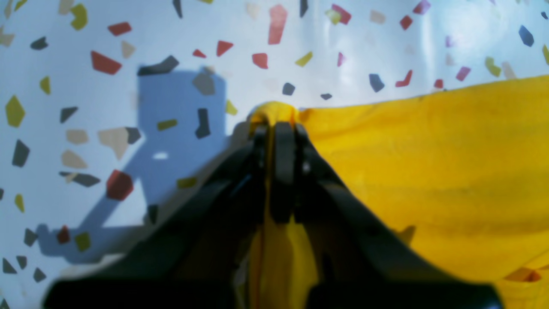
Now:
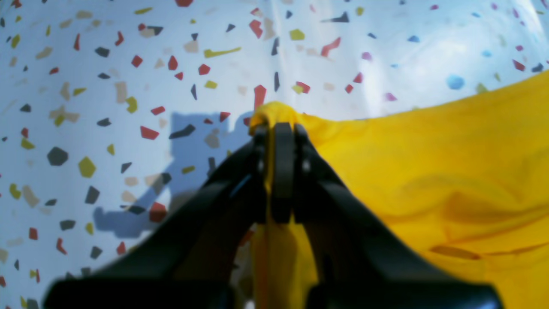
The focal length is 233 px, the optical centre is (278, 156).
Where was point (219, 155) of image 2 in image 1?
[215, 106]
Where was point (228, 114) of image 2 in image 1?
[229, 45]
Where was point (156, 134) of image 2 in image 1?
[116, 66]
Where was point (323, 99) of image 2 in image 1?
[367, 36]
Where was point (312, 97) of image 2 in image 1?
[352, 31]
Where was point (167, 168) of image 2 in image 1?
[134, 121]
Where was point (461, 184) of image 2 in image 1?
[548, 167]
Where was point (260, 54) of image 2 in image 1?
out of view
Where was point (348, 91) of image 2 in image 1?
[404, 25]
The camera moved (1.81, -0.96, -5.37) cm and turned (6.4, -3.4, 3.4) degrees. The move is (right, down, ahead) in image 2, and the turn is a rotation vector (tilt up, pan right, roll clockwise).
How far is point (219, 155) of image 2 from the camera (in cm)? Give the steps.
Match in image 1: (215, 106)
Lens distortion: small
Corrected for the turn = (215, 106) rotated by (-6.4, 3.4, -3.4) degrees = (229, 136)
Disparity in y = 136 - 155 = -19 px
Pixels from centre = 136 - 156 = -20 px
Depth = (focal length · move down - pixels from centre · move ahead) / disparity = (233 · (-0.96) - (-20) · (-5.37)) / (-19) = (-223.68 - 107.4) / (-19) = -331.08 / (-19) = 17.4 cm
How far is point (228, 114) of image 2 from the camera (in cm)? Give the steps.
Match in image 1: (229, 45)
Lens distortion: small
Corrected for the turn = (229, 45) rotated by (-6.4, 3.4, -3.4) degrees = (240, 79)
Disparity in y = 79 - 114 = -35 px
Pixels from centre = 79 - 156 = -77 px
Depth = (focal length · move down - pixels from centre · move ahead) / disparity = (233 · (-0.96) - (-77) · (-5.37)) / (-35) = (-223.68 - 413.49) / (-35) = -637.17 / (-35) = 18.2 cm
